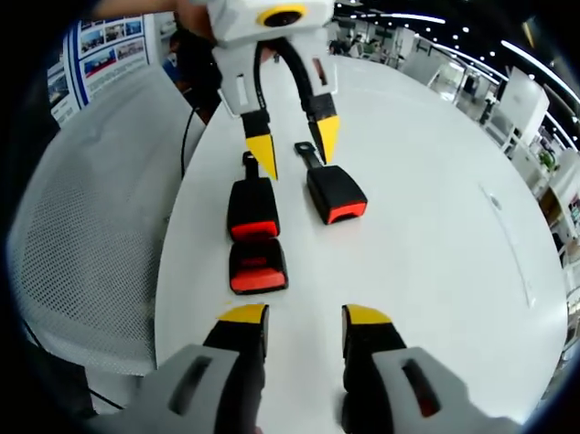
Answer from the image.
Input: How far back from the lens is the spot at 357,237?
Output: Approx. 0.203 m
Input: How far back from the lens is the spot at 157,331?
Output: Approx. 0.138 m
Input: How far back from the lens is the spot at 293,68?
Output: Approx. 0.132 m
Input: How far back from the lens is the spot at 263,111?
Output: Approx. 0.141 m
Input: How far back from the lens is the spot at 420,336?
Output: Approx. 0.134 m
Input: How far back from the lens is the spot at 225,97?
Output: Approx. 0.126 m
